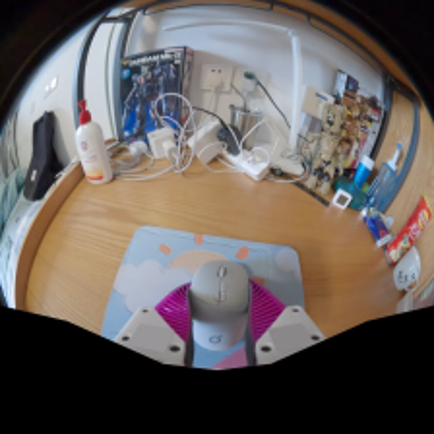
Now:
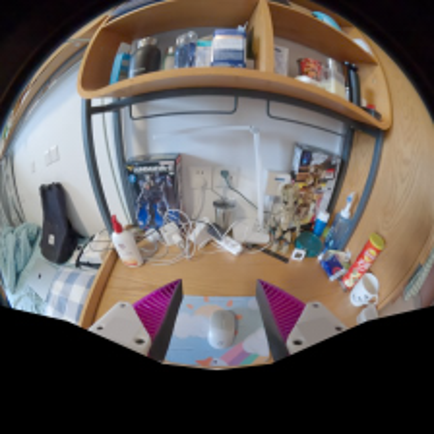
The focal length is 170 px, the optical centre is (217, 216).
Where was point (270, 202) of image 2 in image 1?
[304, 127]
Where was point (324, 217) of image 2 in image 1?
[369, 163]
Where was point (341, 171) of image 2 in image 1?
[385, 120]
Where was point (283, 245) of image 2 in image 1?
[323, 181]
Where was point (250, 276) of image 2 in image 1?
[276, 212]
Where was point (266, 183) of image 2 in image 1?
[304, 99]
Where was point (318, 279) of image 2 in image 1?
[362, 242]
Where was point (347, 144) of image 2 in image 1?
[388, 97]
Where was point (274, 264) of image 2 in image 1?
[311, 204]
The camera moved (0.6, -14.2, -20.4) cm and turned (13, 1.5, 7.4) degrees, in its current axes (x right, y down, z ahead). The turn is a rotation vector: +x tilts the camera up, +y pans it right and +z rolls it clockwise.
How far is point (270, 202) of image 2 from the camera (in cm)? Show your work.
Same point in image 1: (304, 127)
Lens distortion: too large to triangulate
Depth ≈ 66.7 cm
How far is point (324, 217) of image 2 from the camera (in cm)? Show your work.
Same point in image 1: (369, 163)
Lens distortion: too large to triangulate
Depth ≈ 57.7 cm
